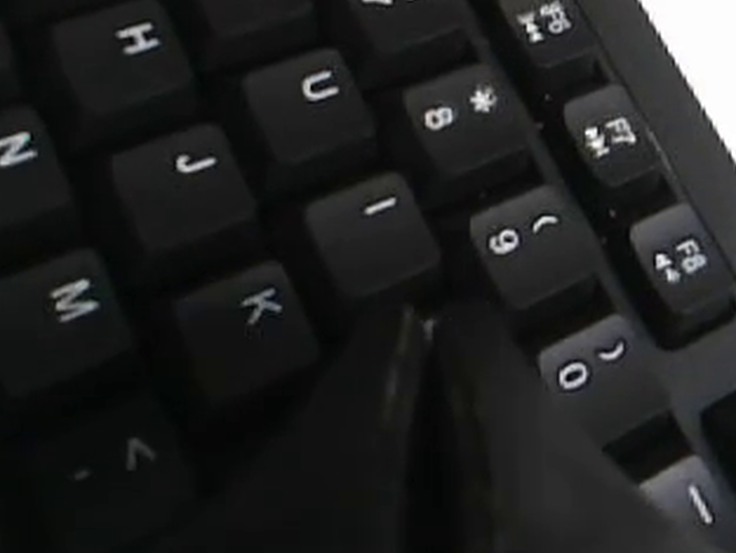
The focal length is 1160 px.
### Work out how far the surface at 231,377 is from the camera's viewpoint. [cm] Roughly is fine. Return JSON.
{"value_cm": 13}

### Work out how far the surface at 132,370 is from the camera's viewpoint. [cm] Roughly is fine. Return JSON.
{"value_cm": 13}

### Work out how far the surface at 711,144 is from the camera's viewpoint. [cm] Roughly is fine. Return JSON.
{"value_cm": 16}

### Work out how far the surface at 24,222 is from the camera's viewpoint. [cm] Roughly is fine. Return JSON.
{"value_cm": 13}

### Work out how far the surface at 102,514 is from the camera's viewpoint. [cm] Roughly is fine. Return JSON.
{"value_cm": 13}

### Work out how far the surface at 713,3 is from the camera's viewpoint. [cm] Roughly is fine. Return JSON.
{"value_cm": 20}

